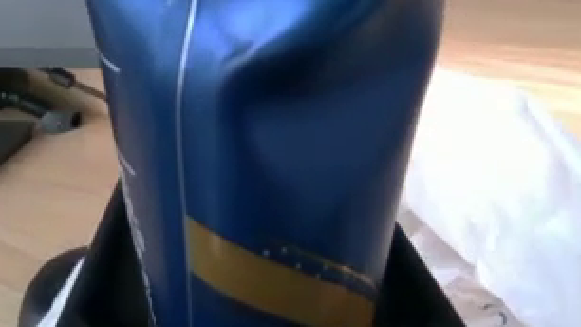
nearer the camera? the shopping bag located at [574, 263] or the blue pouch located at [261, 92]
The blue pouch

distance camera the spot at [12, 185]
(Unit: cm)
~49.3 centimeters

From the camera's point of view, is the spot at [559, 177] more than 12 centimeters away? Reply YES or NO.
YES

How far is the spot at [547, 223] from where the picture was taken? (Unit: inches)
~12.2 inches

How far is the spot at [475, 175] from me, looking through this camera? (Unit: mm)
~317 millimeters

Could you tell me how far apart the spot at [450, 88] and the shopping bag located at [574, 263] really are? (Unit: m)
~0.098 meters

